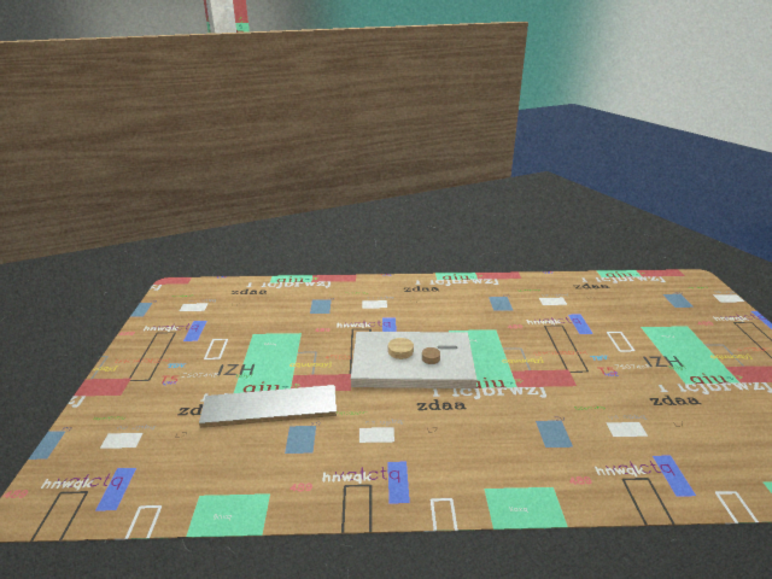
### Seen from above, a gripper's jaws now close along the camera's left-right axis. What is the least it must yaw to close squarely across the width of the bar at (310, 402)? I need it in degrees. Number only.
83

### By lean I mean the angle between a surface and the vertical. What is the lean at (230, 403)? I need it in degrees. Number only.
90

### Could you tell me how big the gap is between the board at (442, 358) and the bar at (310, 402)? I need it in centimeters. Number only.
1.4

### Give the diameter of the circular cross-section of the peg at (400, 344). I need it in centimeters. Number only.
2.3

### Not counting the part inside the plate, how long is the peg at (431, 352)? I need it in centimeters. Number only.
0.7

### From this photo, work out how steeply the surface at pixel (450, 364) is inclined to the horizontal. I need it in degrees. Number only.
0

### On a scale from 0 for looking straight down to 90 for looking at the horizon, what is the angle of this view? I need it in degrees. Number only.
60

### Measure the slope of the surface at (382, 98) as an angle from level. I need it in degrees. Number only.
90

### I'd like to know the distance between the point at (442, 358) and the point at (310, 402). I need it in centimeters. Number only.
12.1

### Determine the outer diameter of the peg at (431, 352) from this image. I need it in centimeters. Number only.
1.6

